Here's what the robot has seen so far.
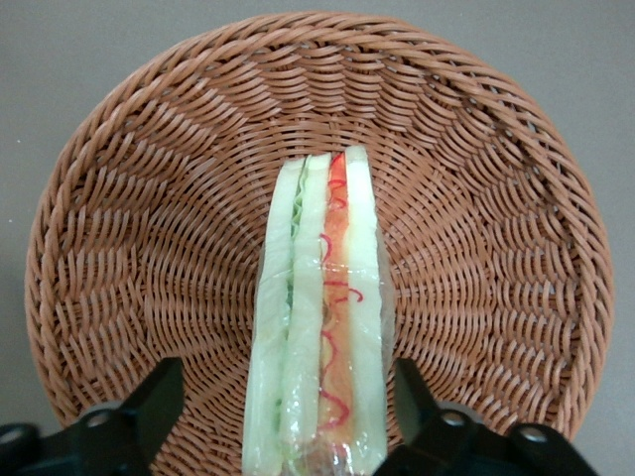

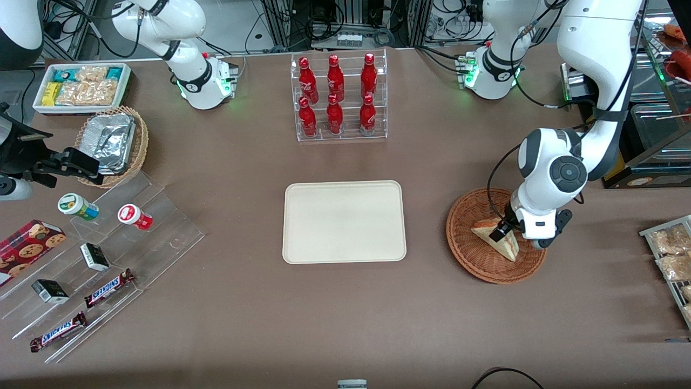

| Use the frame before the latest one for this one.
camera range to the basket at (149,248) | 23.5 centimeters |
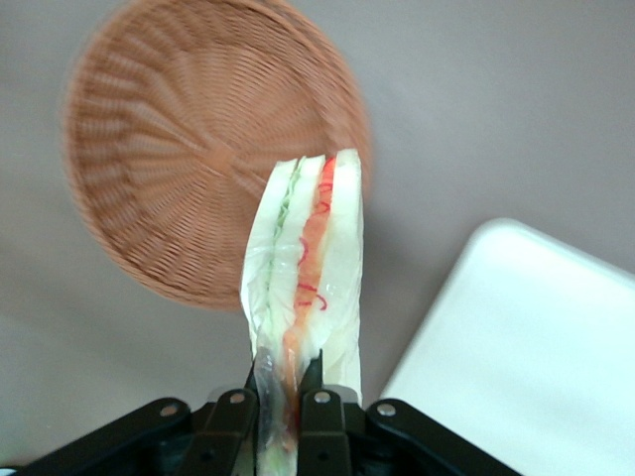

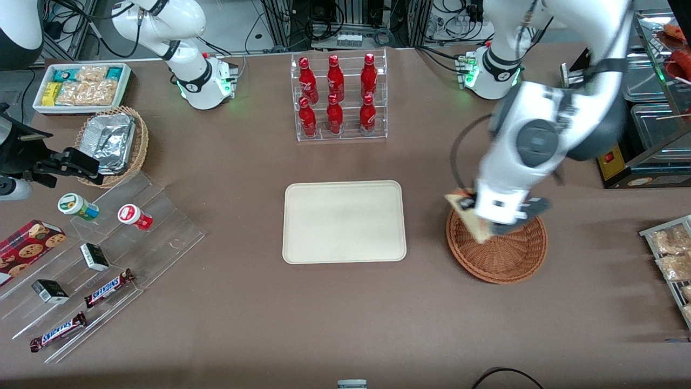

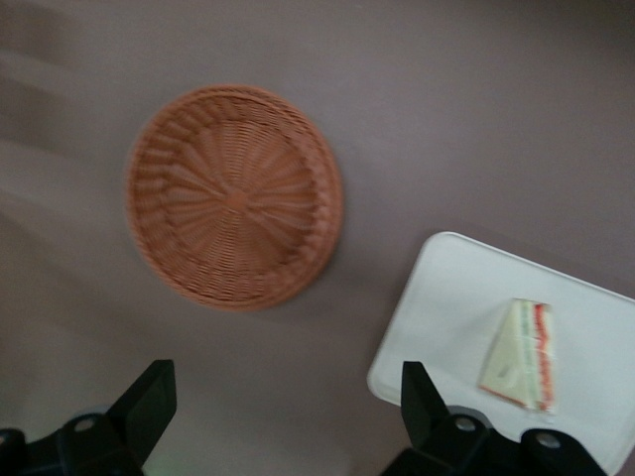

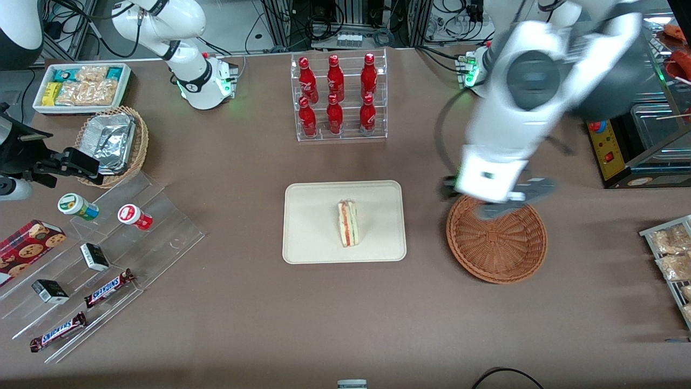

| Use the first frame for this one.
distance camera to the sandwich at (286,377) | 13.3 centimeters |
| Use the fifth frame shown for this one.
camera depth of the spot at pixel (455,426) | 10.2 centimeters |
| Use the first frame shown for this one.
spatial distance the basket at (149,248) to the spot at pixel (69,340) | 6.5 centimeters |
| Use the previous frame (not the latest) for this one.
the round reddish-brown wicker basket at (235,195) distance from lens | 54.5 centimeters |
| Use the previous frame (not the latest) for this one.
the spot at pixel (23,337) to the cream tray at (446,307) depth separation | 8.8 centimeters |
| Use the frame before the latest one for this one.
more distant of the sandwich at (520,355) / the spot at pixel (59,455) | the sandwich at (520,355) |
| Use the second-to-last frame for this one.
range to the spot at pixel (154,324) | 60.1 centimeters |
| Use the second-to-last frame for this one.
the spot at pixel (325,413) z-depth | 59.2 centimeters |
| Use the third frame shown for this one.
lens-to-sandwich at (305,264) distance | 15.4 centimeters |
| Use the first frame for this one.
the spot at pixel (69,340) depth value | 20.9 centimeters |
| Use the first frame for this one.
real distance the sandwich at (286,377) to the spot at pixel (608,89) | 24.9 centimeters |
